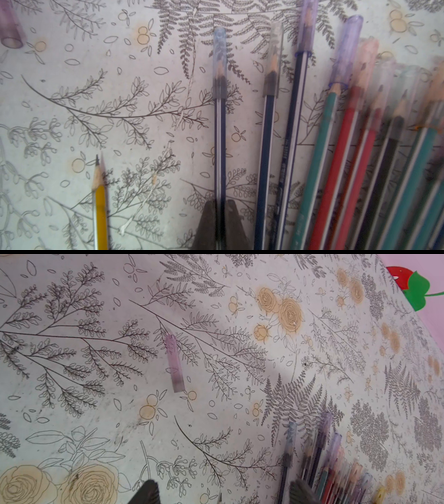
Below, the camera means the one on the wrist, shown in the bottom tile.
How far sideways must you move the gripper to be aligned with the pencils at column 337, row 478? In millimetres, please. Approximately 145 millimetres right.
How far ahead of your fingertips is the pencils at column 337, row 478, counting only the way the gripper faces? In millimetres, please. 148 millimetres or so.
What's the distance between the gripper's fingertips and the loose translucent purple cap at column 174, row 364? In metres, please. About 0.13 metres from the loose translucent purple cap at column 174, row 364.
